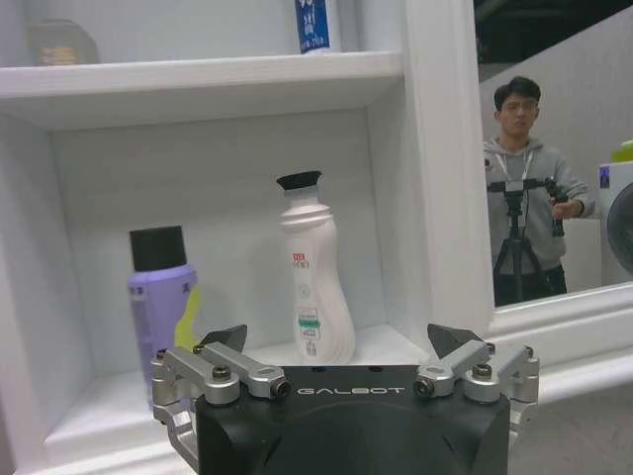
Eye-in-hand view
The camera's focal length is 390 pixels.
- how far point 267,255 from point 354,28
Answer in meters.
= 0.211
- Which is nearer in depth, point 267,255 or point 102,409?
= point 102,409
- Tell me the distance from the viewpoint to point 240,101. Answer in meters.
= 0.294
